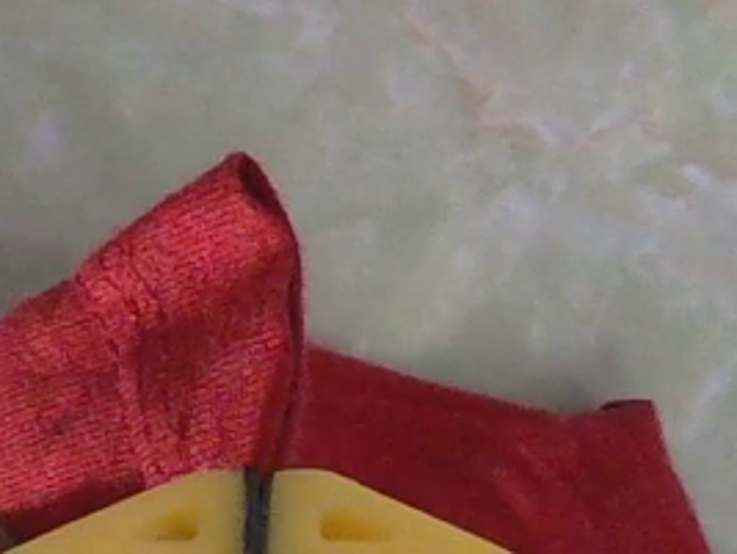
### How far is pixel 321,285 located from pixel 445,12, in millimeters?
95 mm.

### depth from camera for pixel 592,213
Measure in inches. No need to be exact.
15 in.

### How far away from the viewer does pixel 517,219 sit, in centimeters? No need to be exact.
36 cm.

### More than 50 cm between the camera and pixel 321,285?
No.

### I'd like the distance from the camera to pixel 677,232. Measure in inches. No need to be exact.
16 in.

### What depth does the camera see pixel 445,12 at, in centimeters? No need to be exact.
34 cm.

